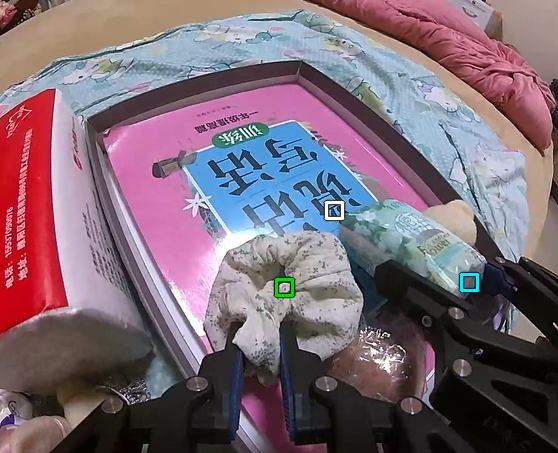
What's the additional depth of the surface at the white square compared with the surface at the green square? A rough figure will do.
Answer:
Looks like 7 centimetres.
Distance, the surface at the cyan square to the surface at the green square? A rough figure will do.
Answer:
I'd say 9 centimetres.
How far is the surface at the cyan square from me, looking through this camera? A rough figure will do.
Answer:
The depth is 11 centimetres.
